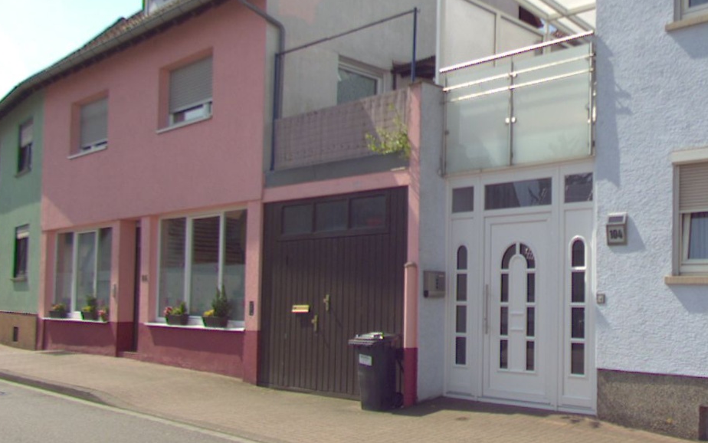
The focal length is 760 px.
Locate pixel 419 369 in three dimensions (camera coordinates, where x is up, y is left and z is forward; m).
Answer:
(-1.78, -0.81, 9.43)

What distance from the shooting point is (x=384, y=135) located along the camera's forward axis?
397 inches

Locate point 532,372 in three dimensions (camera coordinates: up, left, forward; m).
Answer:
(-1.71, -2.08, 8.68)

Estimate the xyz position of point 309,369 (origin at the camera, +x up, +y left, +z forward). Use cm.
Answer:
(-208, 62, 1119)

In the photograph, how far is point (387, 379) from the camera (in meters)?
9.34

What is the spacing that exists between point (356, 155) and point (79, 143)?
9946 mm

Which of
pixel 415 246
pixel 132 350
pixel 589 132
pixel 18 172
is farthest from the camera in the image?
pixel 18 172

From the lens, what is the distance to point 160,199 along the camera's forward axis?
14.9m

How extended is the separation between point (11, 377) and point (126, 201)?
3.77 m

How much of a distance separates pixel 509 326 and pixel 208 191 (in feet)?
20.9

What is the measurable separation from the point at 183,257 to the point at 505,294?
26.8 feet

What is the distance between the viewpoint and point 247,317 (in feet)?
40.5

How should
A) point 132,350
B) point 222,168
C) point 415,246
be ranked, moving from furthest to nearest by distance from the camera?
point 132,350
point 222,168
point 415,246

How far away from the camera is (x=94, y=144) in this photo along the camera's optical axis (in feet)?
58.9

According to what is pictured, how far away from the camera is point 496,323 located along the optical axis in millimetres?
9182

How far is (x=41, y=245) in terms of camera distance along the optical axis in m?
19.5

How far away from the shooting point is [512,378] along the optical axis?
894cm

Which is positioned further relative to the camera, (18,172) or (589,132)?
(18,172)

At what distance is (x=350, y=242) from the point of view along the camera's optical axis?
10.7 metres

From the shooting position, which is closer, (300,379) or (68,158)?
(300,379)

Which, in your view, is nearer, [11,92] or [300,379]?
[300,379]

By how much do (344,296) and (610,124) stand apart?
438 cm

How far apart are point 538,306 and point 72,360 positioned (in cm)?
992
